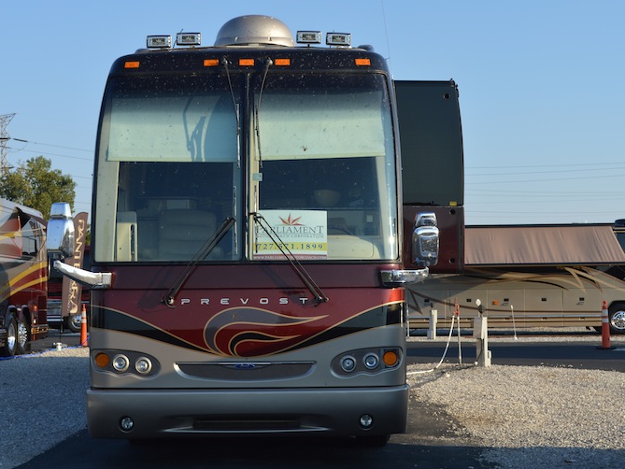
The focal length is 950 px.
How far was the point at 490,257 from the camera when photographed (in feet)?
94.6

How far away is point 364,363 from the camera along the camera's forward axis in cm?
727

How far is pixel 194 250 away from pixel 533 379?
891 cm

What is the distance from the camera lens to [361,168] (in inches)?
303

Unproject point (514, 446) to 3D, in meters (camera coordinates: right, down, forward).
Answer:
(1.89, 1.98, 8.95)

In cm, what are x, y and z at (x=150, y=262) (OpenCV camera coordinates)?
(-126, 22, 739)

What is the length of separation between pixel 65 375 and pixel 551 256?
55.9 feet

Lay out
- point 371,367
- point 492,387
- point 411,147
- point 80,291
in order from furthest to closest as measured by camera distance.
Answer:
1. point 80,291
2. point 492,387
3. point 411,147
4. point 371,367

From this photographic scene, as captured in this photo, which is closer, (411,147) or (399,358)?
(399,358)

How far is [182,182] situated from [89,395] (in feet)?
5.96

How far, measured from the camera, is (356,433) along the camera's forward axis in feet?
23.6

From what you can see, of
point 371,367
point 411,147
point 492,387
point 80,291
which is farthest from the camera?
point 80,291

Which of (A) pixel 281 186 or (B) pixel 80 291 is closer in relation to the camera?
(A) pixel 281 186

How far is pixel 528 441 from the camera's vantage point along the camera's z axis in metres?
9.18

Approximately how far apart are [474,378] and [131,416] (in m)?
8.77

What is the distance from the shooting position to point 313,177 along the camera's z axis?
7655 mm

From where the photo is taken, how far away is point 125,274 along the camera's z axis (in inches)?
289

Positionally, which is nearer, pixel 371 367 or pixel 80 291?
pixel 371 367

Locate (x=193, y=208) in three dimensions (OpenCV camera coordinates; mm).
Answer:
(-942, -204, 7541)

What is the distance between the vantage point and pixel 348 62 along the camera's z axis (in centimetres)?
787

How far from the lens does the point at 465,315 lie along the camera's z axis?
29086 millimetres

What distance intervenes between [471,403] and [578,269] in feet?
58.8

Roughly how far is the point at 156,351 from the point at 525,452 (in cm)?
354
